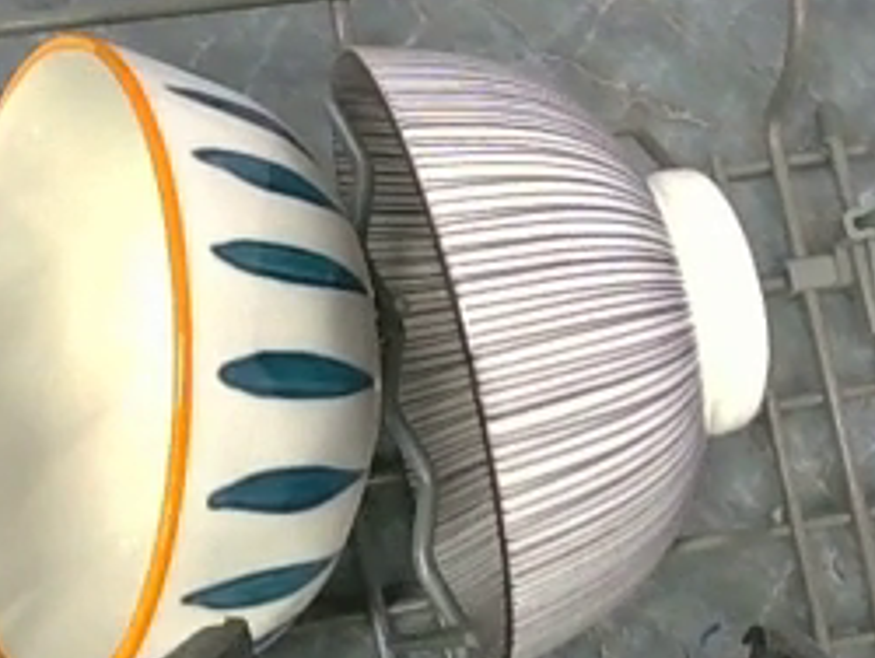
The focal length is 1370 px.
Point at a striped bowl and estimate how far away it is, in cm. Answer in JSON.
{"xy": [572, 295], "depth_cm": 20.0}
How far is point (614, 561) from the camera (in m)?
0.219
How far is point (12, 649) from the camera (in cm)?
23.7
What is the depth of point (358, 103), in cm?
23.5
